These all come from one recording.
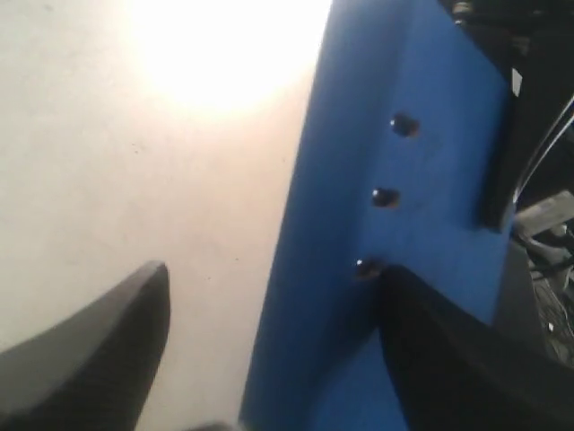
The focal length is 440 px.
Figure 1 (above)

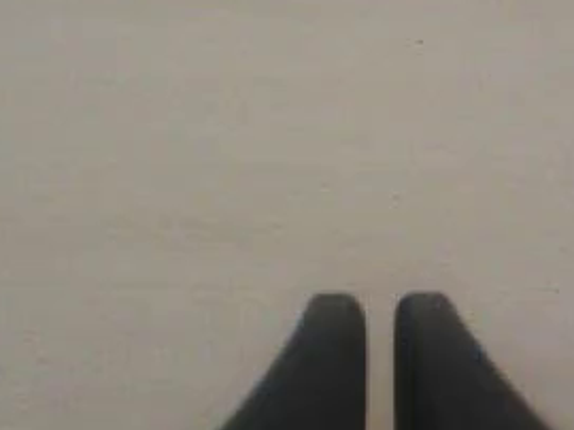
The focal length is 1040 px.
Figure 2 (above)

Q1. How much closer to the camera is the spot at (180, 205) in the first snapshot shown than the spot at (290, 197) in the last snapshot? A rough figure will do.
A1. 22 centimeters

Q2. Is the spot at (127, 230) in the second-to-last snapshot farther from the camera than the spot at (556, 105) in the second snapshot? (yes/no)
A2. no

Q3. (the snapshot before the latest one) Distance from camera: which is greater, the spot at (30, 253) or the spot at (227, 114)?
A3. the spot at (227, 114)

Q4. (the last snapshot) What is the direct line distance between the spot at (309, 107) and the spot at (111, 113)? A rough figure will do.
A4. 10 centimeters

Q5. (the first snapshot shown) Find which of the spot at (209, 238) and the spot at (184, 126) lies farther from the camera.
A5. the spot at (184, 126)

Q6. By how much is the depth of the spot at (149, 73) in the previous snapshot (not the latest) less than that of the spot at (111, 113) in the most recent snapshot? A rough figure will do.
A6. 24 centimeters

